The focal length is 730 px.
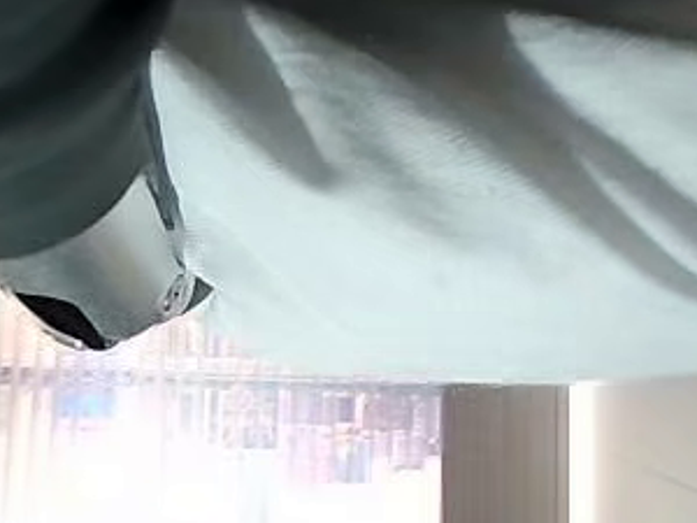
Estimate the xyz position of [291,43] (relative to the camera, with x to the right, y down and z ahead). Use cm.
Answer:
(-0.8, -3.0, 10.1)

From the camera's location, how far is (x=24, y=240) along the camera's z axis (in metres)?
0.108

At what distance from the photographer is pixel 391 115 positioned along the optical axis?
0.100 m

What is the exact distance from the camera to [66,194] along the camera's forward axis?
0.102 metres

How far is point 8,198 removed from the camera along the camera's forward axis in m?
0.098

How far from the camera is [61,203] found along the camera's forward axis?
0.103m

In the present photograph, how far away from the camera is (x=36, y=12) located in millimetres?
74

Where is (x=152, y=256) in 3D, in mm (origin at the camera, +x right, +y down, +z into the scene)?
(-36, -1, 131)

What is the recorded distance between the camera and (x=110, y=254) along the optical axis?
0.124 m

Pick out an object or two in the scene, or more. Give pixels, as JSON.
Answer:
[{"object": "white cloth", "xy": [535, 154]}]

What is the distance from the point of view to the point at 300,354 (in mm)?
181
